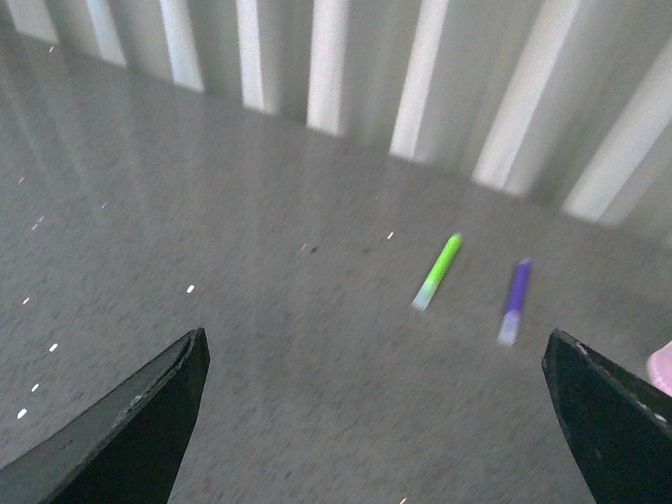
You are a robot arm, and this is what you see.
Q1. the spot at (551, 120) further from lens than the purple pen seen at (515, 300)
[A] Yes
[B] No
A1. A

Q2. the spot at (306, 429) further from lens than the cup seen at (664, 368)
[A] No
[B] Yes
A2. A

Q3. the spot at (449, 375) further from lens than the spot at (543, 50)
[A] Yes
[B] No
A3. B

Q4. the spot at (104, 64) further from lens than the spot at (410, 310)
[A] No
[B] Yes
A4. B

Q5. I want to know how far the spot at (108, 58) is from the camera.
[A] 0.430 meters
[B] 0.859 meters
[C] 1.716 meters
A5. B

